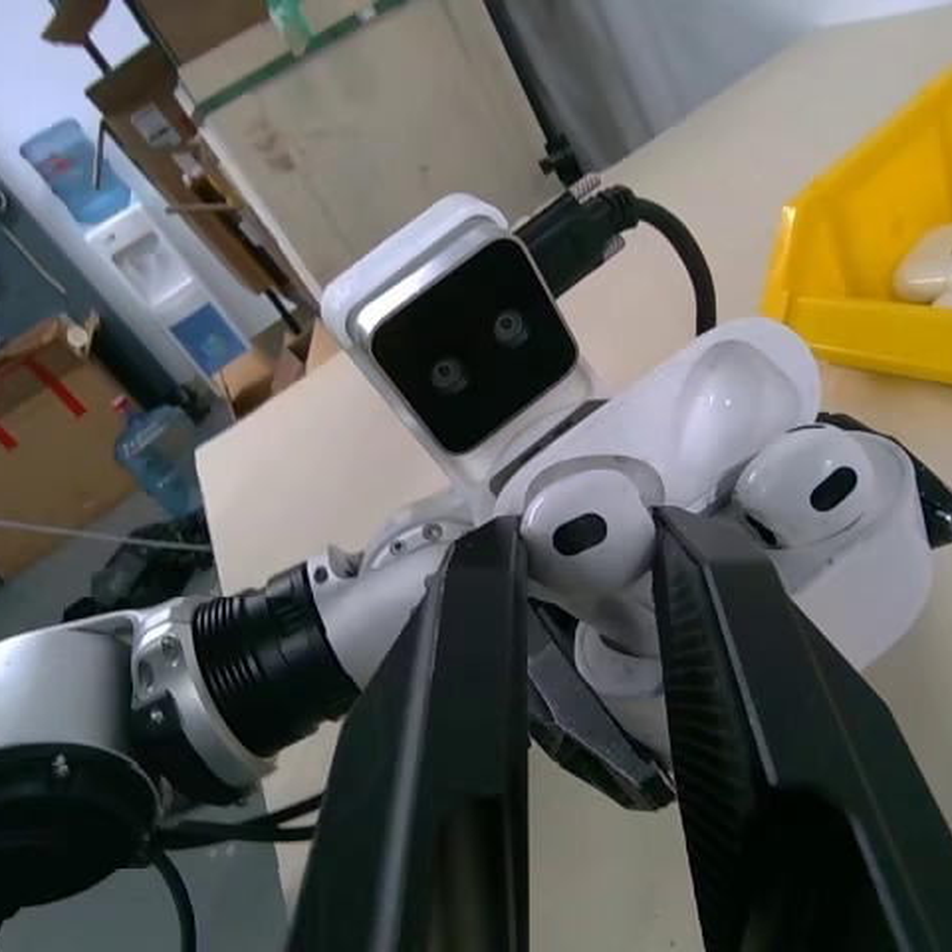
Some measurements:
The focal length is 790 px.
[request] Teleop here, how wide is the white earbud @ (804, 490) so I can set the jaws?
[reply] 2.2 cm
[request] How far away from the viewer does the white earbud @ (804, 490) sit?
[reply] 12.7 cm
